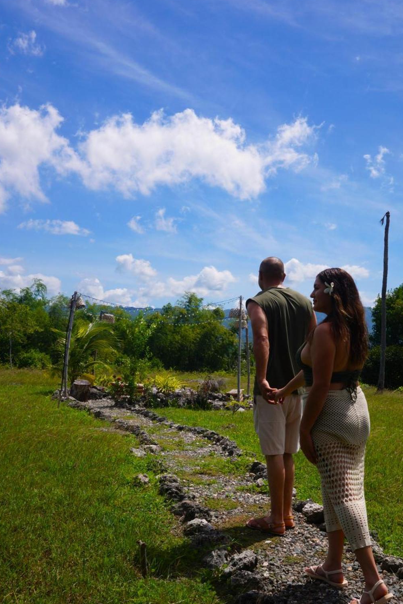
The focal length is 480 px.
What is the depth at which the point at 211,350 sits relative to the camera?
134ft

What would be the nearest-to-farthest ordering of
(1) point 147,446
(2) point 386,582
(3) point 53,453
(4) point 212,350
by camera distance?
1. (2) point 386,582
2. (3) point 53,453
3. (1) point 147,446
4. (4) point 212,350

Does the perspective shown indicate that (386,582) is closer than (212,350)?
Yes

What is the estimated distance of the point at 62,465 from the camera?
5.76 meters

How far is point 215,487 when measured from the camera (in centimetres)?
540

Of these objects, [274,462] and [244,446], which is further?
[244,446]

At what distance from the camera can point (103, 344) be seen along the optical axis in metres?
17.9

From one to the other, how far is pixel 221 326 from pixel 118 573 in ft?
133

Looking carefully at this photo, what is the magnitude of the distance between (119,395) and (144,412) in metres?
2.20

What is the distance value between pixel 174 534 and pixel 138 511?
55cm

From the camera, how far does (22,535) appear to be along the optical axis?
3568 millimetres

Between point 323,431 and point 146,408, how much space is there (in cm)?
1174

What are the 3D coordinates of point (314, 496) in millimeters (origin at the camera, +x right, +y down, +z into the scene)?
(1230, 2125, 5072)

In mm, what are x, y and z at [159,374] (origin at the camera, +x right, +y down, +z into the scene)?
(-1436, 2518, 16241)

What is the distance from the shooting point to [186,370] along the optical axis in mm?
39800

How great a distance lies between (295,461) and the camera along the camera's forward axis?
6663mm

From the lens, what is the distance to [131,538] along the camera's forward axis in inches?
141

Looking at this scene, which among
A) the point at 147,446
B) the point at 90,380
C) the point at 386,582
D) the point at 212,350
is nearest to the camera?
the point at 386,582

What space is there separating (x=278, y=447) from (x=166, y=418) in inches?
315

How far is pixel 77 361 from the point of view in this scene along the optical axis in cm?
1721

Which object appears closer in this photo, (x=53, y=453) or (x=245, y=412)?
(x=53, y=453)

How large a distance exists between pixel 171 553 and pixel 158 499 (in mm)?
1299

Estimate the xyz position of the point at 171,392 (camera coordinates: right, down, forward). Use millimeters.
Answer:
(-967, 2892, 15087)
